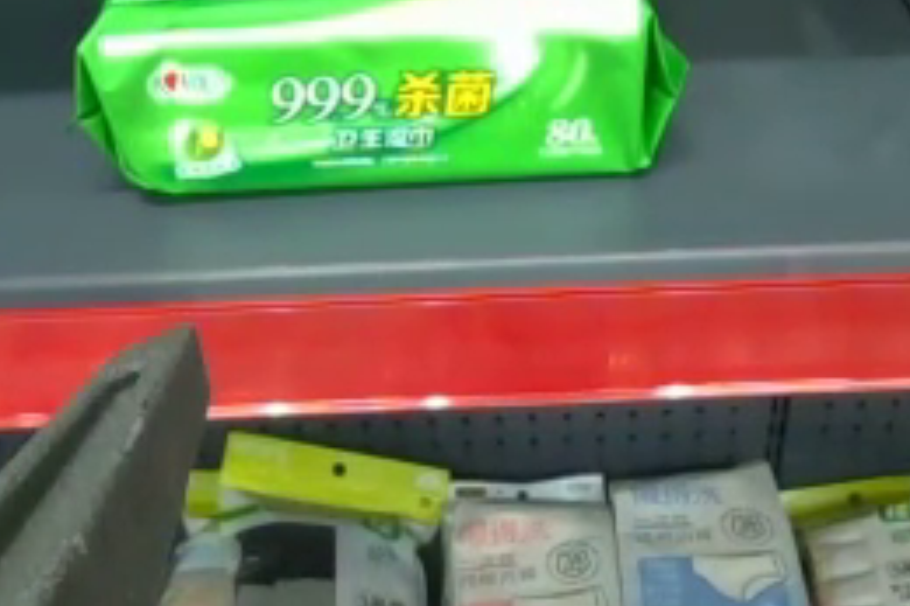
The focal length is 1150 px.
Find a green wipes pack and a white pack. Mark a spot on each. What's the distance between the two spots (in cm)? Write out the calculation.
Green wipes pack: at (348, 40), depth ≈ 37.4 cm
White pack: at (533, 586), depth ≈ 74.8 cm
Gap in the image plane ≈ 24.3 cm
Depth gap = 74.8 - 37.4 = 37.4 cm
Distance = √(gap in the image plane² + depth gap²) = √(24.3² + 37.4²) = 44.6 cm
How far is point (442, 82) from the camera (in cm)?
38.5
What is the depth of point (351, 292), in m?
0.368
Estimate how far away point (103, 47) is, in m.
0.369
